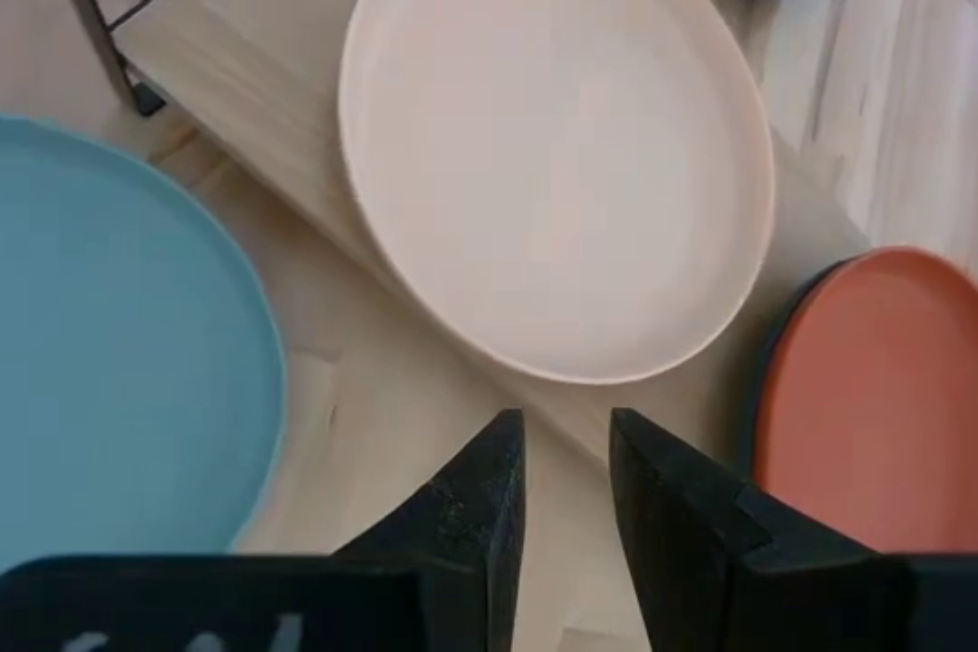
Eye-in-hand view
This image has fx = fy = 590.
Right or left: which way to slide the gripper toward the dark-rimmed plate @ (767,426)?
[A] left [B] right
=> B
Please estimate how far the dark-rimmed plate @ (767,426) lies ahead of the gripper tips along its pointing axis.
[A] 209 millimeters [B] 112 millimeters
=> B
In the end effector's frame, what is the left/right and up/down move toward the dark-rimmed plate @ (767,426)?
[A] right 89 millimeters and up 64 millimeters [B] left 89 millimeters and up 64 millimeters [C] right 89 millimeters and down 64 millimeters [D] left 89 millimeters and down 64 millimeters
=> C
